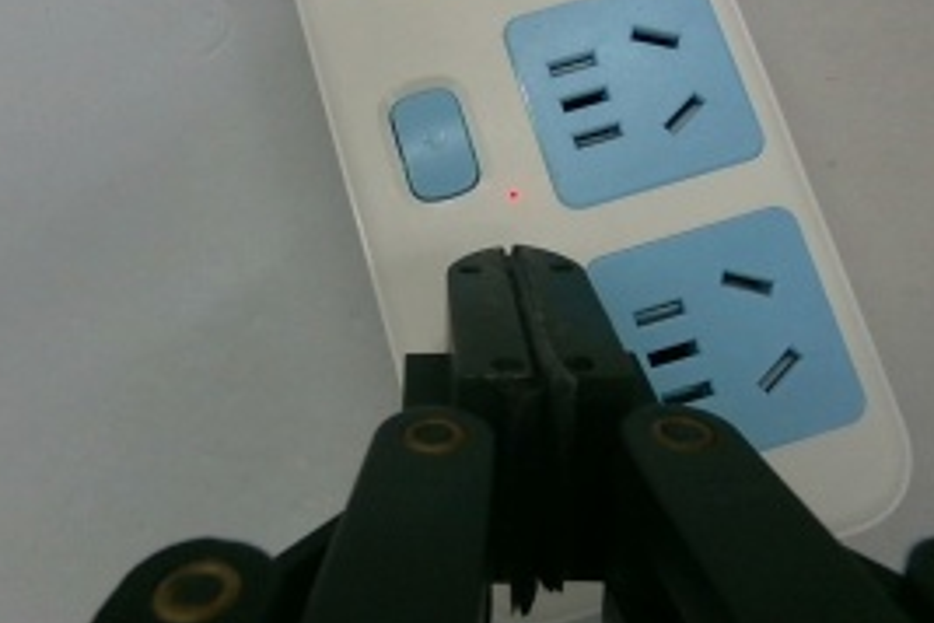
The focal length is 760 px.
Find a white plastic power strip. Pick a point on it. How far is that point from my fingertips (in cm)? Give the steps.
Where the fingertips would meet: pixel (512, 309), depth ≈ 11.4 cm
White plastic power strip: pixel (407, 12), depth ≈ 12.8 cm
Forward = object depth − fingertip depth = 12.8 − 11.4 = 1.4 cm
Right of the fingertips ≈ -1.6 cm
Down from the fingertips ≈ -4.9 cm
Total distance = √(forward² + right² + down²) = √(1.4² + (-1.6)² + (-4.9)²) = 5.3 cm
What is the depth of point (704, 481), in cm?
6.5
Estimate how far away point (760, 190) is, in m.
0.119
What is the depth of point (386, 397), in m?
0.143
